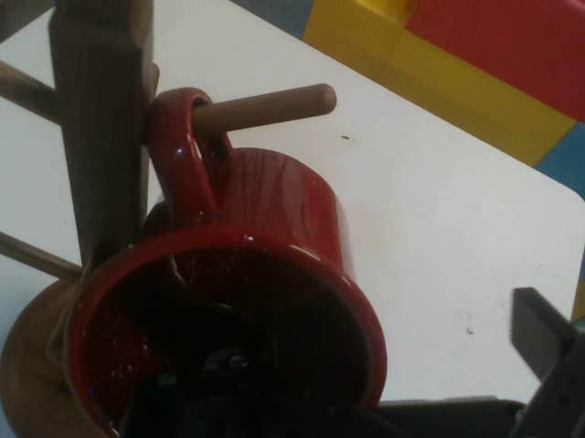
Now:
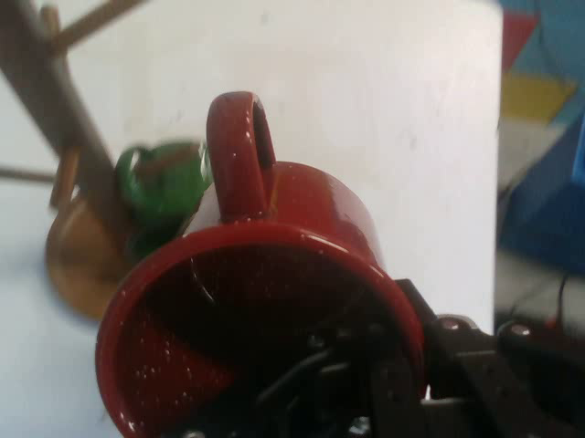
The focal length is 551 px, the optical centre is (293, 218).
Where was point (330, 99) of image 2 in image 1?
[387, 258]
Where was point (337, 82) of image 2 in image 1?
[400, 241]
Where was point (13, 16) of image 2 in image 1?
[108, 90]
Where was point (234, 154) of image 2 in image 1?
moved
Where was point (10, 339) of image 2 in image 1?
out of view
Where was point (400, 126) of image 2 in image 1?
[457, 314]
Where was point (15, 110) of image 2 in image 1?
[44, 155]
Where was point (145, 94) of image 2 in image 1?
hidden
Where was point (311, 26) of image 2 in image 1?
[387, 172]
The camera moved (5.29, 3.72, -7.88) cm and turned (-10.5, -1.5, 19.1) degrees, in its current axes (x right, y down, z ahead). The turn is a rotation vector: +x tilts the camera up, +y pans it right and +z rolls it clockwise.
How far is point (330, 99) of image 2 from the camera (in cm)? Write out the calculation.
Same point in image 1: (387, 258)
Lens distortion: small
Corrected for the turn = (387, 258) rotated by (10.5, 1.5, -19.1) degrees = (394, 123)
Parallax in x = 394 - 330 = 64 px
Pixels from centre = 394 - 293 = 101 px
Depth = (focal length · move right - pixels from centre · move ahead) / parallax = (551 · 5.29 - 101 · (-7.88)) / 64 = (2914.79 - (-795.88)) / 64 = 3710.67 / 64 = 58.0 cm
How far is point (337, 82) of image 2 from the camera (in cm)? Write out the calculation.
Same point in image 1: (400, 241)
Lens distortion: small
Corrected for the turn = (400, 241) rotated by (10.5, 1.5, -19.1) degrees = (401, 101)
Parallax in x = 401 - 337 = 64 px
Pixels from centre = 401 - 293 = 108 px
Depth = (focal length · move right - pixels from centre · move ahead) / parallax = (551 · 5.29 - 108 · (-7.88)) / 64 = (2914.79 - (-851.04)) / 64 = 3765.83 / 64 = 58.8 cm
